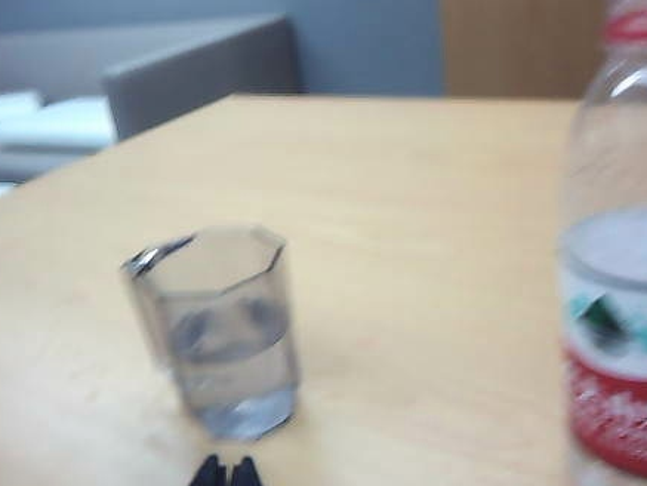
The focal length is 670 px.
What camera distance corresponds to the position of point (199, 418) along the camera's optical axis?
38.6 cm

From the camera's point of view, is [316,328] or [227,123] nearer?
[316,328]

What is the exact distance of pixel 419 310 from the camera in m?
0.491

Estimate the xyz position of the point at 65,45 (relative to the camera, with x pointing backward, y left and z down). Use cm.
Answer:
(-297.3, 116.0, -89.1)

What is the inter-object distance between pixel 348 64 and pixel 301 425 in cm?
207.2

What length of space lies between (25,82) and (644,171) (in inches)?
136.78

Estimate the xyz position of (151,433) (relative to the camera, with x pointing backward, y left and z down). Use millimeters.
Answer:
(-402, 103, 114)

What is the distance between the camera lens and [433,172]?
0.738 meters

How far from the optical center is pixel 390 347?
1.488 feet

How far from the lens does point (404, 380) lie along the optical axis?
16.54 inches

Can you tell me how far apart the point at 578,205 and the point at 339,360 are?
22.9cm

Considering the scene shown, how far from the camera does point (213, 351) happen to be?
0.352 metres

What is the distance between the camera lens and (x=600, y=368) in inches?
10.64

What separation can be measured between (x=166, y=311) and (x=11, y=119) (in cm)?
273.3

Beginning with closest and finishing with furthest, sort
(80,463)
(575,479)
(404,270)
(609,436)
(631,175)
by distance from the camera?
(631,175), (609,436), (575,479), (80,463), (404,270)

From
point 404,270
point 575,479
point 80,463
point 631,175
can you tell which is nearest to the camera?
point 631,175

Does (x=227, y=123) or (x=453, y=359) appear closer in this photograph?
(x=453, y=359)

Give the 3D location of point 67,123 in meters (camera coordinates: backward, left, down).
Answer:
(-2.413, 0.934, -0.435)

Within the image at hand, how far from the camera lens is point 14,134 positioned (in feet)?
8.400

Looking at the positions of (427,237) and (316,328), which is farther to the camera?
(427,237)

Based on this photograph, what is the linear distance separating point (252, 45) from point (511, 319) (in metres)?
1.948

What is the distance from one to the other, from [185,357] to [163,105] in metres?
1.680

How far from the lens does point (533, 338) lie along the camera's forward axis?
0.443 m
